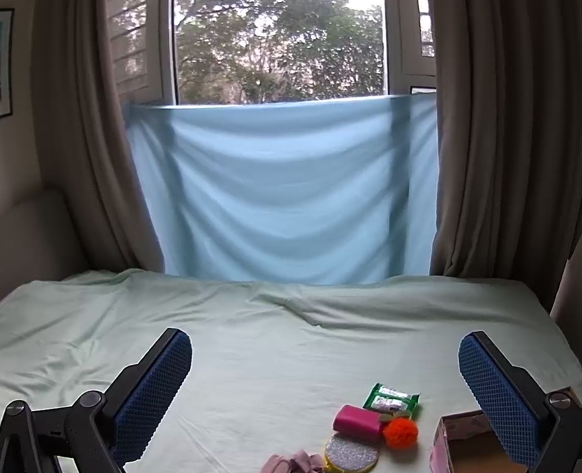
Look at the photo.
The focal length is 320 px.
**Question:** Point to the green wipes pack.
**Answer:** (391,400)

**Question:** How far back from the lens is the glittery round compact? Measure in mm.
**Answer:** 526

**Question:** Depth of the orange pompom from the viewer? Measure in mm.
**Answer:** 507

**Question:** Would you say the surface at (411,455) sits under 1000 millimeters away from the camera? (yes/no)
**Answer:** Yes.

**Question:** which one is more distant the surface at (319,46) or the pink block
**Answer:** surface at (319,46)

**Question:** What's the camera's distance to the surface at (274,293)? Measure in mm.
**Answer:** 1057

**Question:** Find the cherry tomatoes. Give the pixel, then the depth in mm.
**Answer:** No cherry tomatoes visible.

